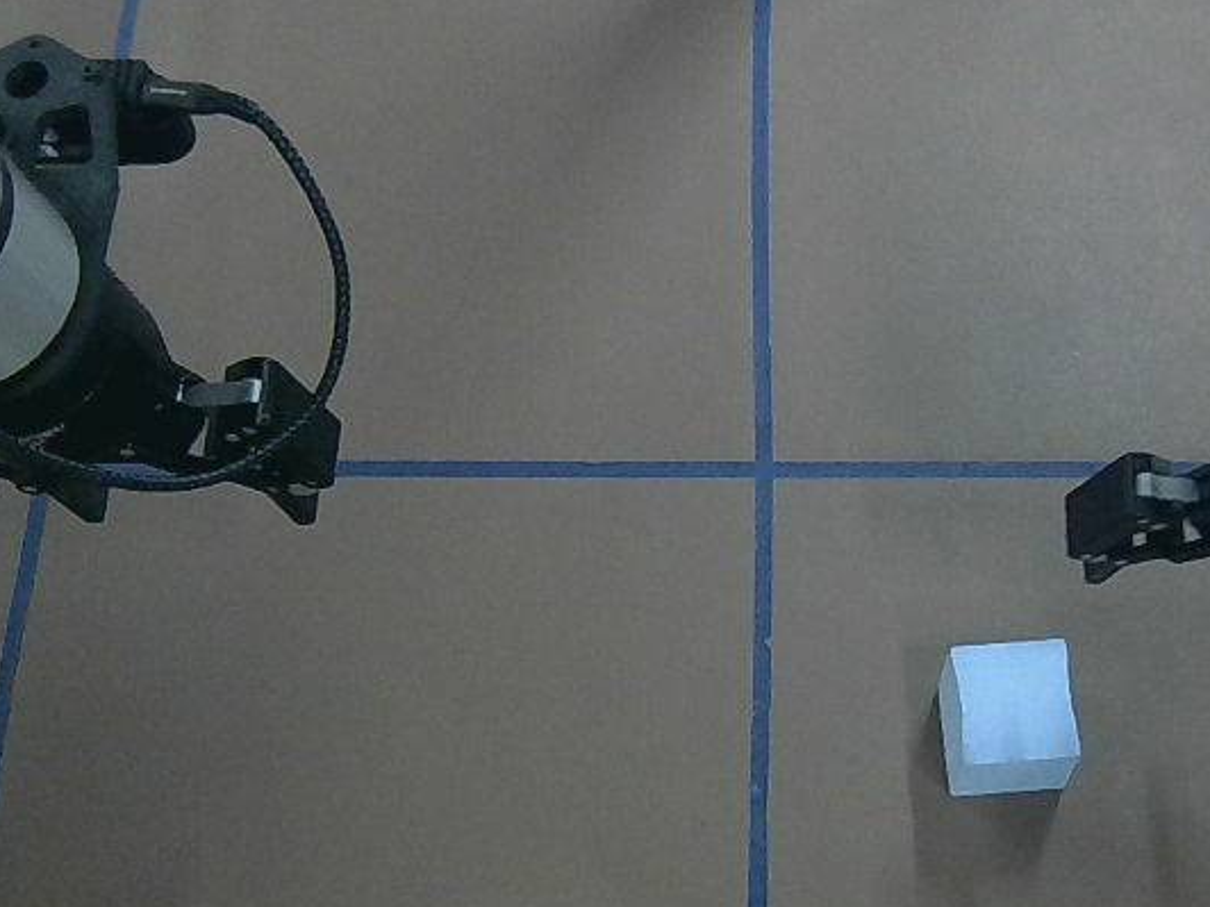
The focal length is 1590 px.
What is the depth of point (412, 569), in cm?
87.6
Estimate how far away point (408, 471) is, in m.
0.897
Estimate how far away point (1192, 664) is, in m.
0.859
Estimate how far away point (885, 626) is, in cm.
86.5
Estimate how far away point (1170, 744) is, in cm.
84.4
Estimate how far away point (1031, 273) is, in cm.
94.7
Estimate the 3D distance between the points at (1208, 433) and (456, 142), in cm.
48.8
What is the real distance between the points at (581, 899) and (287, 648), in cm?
21.3
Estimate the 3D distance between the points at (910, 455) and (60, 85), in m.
0.490
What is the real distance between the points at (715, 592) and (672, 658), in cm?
4.5
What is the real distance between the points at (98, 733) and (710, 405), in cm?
37.6
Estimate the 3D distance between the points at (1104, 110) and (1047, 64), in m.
0.048
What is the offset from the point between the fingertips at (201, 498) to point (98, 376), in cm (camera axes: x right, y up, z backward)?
2.3, 2.5, 15.0
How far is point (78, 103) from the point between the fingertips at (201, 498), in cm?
18.3
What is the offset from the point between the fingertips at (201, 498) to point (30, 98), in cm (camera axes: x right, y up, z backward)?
-0.4, 11.9, 14.0
